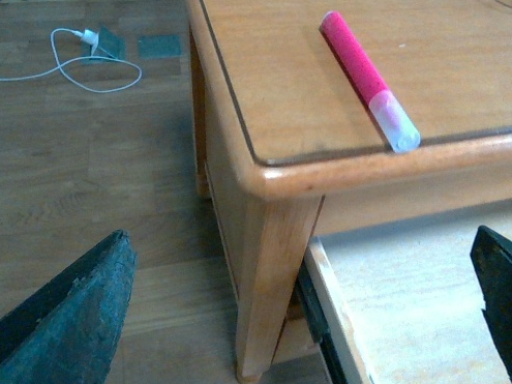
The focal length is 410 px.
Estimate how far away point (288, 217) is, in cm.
26.6
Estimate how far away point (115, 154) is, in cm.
91.1
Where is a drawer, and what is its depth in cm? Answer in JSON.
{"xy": [397, 289], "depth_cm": 39.2}
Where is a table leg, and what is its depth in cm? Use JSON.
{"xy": [280, 226], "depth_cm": 27.1}
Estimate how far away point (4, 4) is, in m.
1.298
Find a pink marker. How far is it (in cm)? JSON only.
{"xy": [397, 127], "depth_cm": 22.6}
